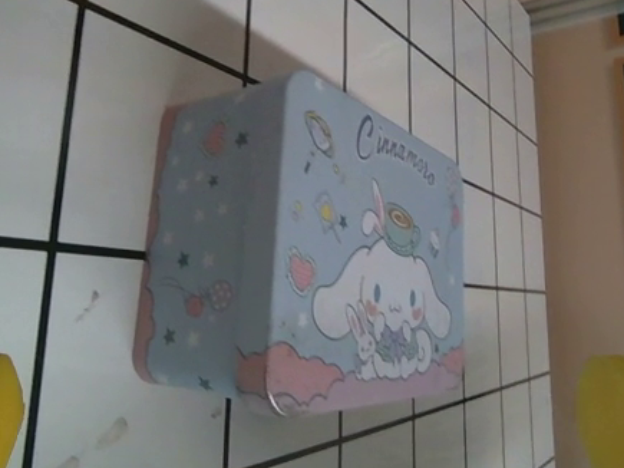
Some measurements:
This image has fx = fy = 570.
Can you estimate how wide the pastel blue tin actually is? Approx. 12.6 centimeters.
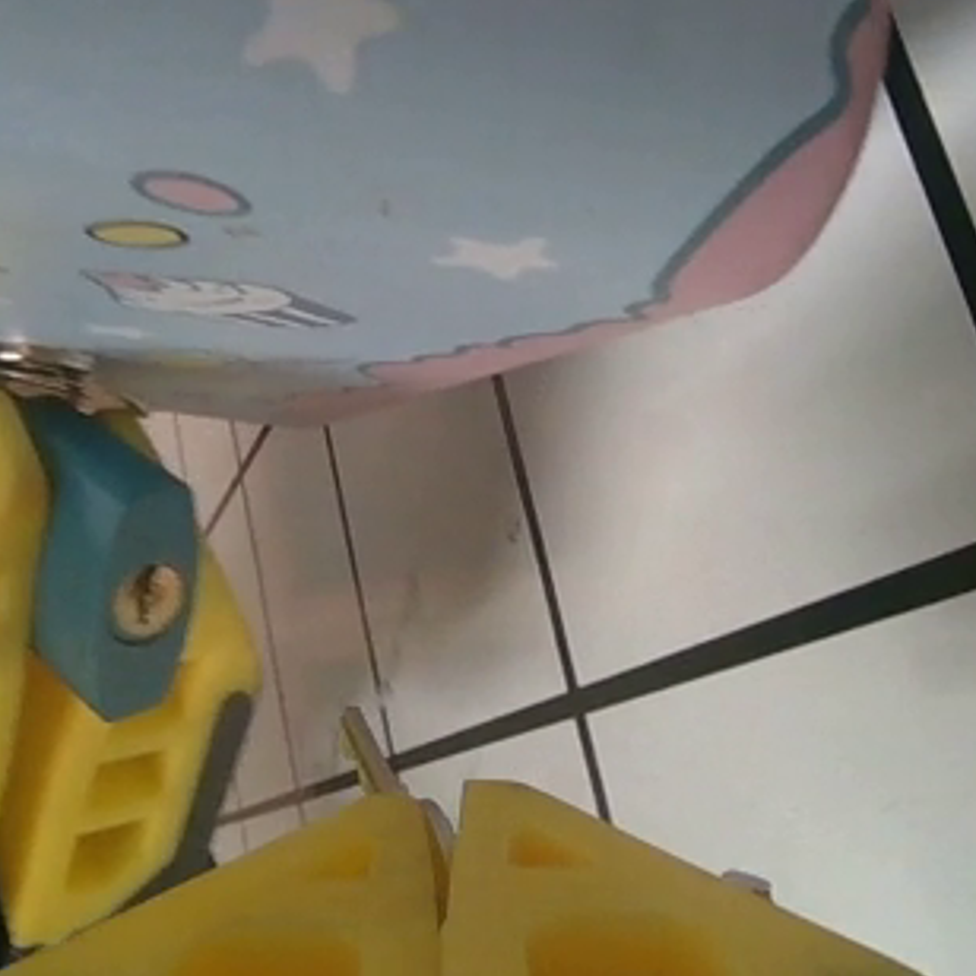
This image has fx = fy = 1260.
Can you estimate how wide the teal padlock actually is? Approx. 1.5 centimeters.
